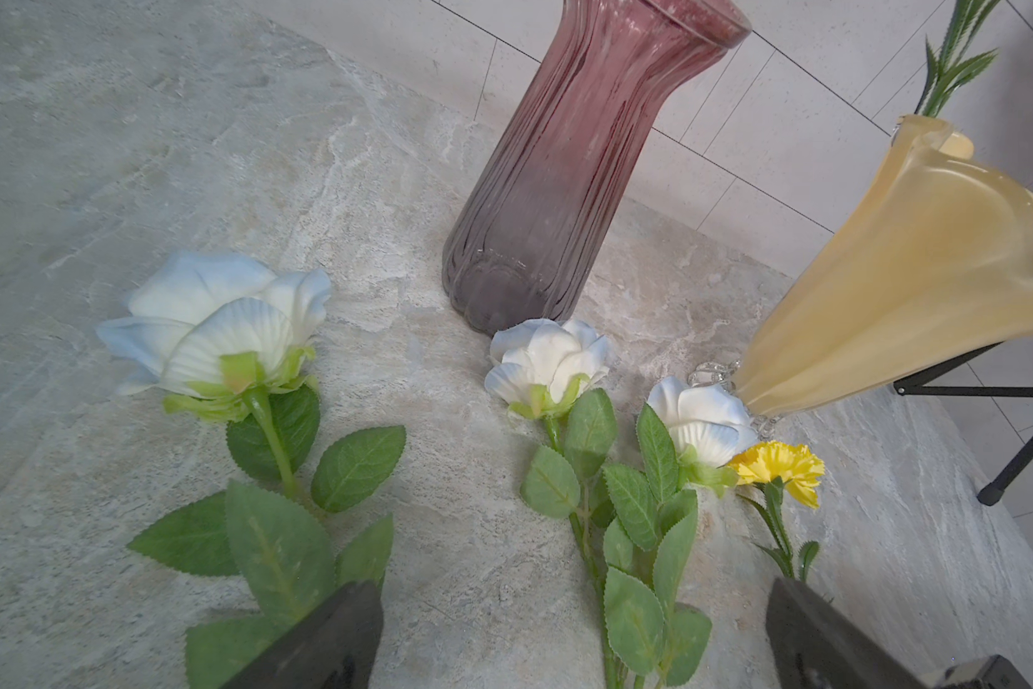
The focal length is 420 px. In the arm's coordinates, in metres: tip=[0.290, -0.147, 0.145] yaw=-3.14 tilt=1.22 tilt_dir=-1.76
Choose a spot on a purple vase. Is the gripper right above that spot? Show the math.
Purple vase: at (649, 22)
Where the gripper would land: (437, 663)
Gap right in the picture ≈ 0.001 m
Gap up in the picture ≈ 0.189 m
Picture right, in the arm's axes = (cos(yaw), sin(yaw)) = (cos(-3.14), sin(-3.14)) = (-1.000, -0.002)
Picture up, in the arm's axes = (-sin(yaw), cos(yaw)) = (0.002, -1.000)
Move = gap right · picture right + gap up · picture up = 0.001 · (-1.000, -0.002) + 0.189 · (0.002, -1.000) = (-0.001, -0.189) m
New position = tip + move = (0.290, -0.147) + (-0.001, -0.189) = (0.289, -0.336) m
Distance to move = √((-0.001)² + (-0.189)²) = 0.189 m
Lined up (within 0.02 m)? 0.189 ≥ 0.02, so no
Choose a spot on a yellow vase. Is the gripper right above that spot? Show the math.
Yellow vase: at (945, 273)
Where the gripper would land: (437, 663)
Gap right in the picture ≈ 0.186 m
Gap up in the picture ≈ 0.147 m
Picture right, in the arm's axes = (cos(yaw), sin(yaw)) = (cos(-3.14), sin(-3.14)) = (-1.000, -0.002)
Picture up, in the arm's axes = (-sin(yaw), cos(yaw)) = (0.002, -1.000)
Move = gap right · picture right + gap up · picture up = 0.186 · (-1.000, -0.002) + 0.147 · (0.002, -1.000) = (-0.186, -0.147) m
New position = tip + move = (0.290, -0.147) + (-0.186, -0.147) = (0.104, -0.294) m
Distance to move = √((-0.186)² + (-0.147)²) = 0.237 m
Lined up (within 0.02 m)? 0.237 ≥ 0.02, so no
